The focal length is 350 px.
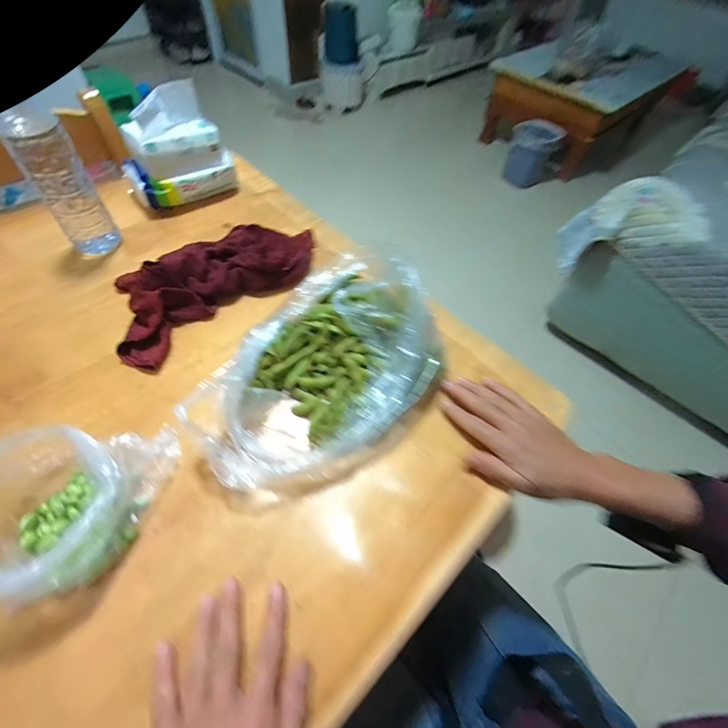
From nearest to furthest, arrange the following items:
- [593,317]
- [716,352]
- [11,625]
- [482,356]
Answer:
1. [11,625]
2. [482,356]
3. [716,352]
4. [593,317]

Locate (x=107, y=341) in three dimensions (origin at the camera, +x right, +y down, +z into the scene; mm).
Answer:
(-322, -29, 433)

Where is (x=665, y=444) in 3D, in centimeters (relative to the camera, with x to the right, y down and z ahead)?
(127.8, 34.0, 146.5)

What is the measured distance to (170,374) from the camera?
40.7cm

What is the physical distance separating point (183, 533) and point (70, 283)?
0.397 meters

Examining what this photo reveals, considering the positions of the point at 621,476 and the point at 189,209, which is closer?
the point at 621,476

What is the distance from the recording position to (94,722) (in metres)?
0.245

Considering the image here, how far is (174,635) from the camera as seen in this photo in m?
0.270

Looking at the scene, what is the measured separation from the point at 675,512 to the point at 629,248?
43.01 inches

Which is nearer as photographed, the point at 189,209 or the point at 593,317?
the point at 189,209

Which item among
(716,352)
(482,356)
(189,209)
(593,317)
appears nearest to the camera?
(482,356)

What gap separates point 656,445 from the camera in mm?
1493

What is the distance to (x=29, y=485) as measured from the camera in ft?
0.959

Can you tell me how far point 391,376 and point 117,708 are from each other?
1.111ft

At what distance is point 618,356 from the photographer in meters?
1.376

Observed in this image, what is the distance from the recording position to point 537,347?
6.156 ft

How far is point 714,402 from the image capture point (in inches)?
48.98

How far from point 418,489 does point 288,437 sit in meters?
0.145

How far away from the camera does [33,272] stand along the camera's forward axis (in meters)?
0.483

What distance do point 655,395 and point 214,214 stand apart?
1.713 meters

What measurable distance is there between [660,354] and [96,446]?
1.603 m

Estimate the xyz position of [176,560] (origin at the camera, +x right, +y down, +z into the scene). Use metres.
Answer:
(-0.164, 0.172, 0.302)

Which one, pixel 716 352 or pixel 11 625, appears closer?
pixel 11 625
